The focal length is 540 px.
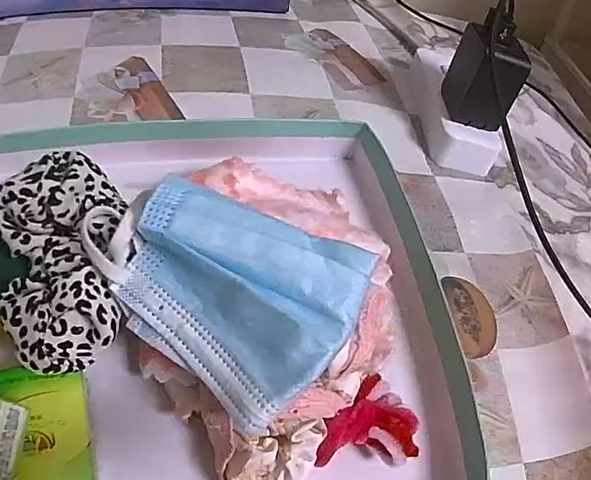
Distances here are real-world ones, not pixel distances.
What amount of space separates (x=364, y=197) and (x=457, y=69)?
0.417ft

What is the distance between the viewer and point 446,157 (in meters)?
0.38

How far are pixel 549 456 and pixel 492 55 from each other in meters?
0.24

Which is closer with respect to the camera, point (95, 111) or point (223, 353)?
point (223, 353)

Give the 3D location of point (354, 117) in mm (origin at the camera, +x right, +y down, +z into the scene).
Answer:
(46, -90, 387)

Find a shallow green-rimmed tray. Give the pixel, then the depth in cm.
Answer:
(425, 261), 27.8 cm

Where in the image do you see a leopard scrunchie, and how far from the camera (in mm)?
[52,261], 207 mm

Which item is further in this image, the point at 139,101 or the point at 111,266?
the point at 139,101

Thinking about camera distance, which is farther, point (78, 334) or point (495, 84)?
point (495, 84)

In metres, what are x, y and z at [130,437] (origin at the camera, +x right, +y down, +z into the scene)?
(-0.071, 0.087, 0.214)

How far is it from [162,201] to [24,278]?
0.08 meters

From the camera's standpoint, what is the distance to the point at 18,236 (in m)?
0.21

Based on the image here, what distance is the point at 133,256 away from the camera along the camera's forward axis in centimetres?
20.6

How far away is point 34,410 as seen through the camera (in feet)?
0.62

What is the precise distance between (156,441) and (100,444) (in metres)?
0.03

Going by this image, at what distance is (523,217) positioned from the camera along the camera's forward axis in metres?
0.37

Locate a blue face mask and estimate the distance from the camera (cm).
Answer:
(252,287), 18.6 cm

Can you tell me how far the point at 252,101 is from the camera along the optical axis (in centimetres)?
37.4

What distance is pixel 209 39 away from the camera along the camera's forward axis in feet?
1.38

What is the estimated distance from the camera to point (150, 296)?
0.663 feet
